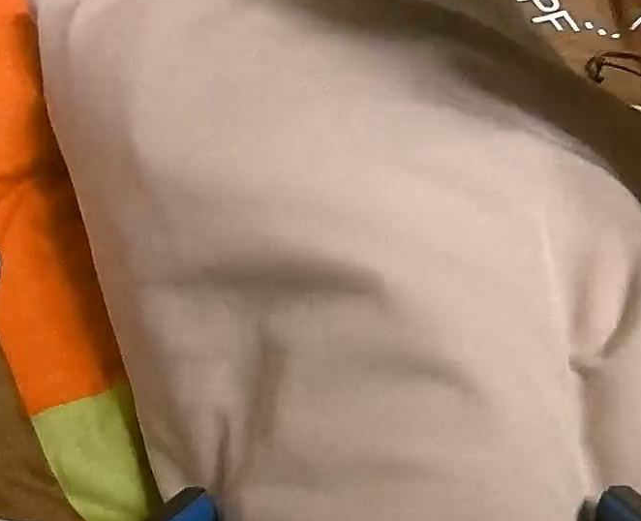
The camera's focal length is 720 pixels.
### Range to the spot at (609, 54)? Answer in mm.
370 millimeters

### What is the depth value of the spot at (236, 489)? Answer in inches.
5.9 inches

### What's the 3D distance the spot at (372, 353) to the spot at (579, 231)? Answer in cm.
6.6 centimeters

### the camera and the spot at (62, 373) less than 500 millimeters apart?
yes

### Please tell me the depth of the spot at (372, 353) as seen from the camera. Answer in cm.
14.9 centimeters

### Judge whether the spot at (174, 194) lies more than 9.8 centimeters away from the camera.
yes

